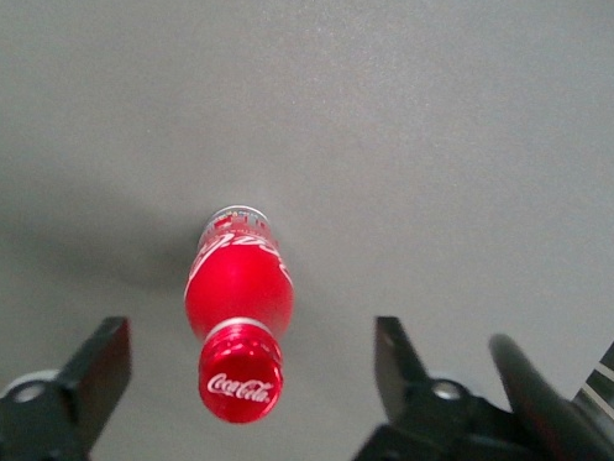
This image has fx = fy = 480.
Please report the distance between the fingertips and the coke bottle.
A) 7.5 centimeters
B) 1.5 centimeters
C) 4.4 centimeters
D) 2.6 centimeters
D
